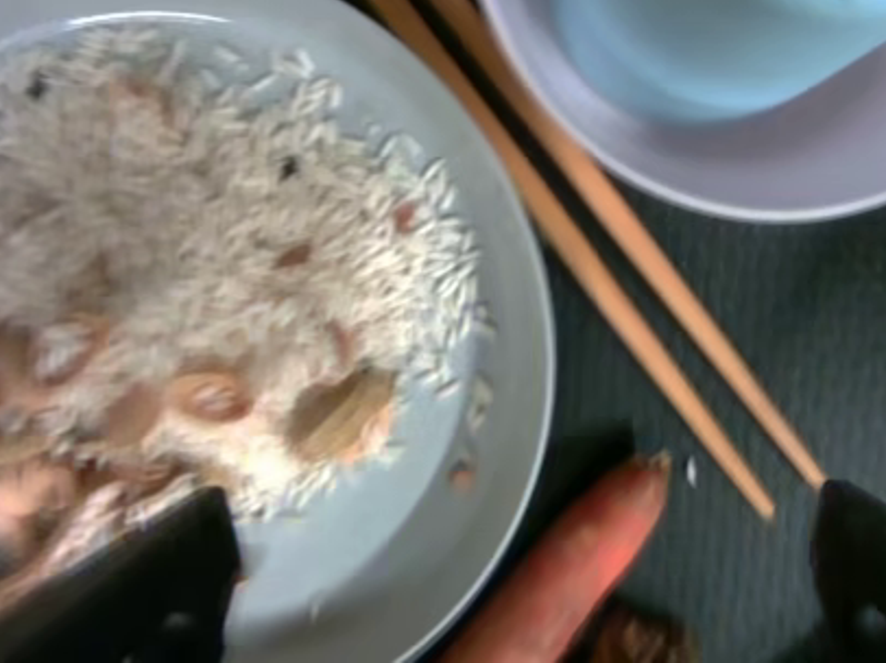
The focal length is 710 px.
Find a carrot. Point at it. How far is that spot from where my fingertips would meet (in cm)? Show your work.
Where the fingertips would meet: pixel (522, 522), depth ≈ 9.5 cm
Carrot: pixel (531, 620), depth ≈ 17.7 cm
Ahead = object depth - fingertip depth = 17.7 - 9.5 = 8.2 cm
Right of the fingertips ≈ 0.1 cm
Down from the fingertips ≈ 5.4 cm
Distance = √(ahead² + right² + down²) = √(8.2² + 0.1² + 5.4²) = 9.8 cm
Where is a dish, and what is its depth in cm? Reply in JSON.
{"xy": [825, 158], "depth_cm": 14.6}
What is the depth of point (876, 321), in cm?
19.0
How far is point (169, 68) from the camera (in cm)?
16.7
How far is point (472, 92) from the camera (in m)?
0.176
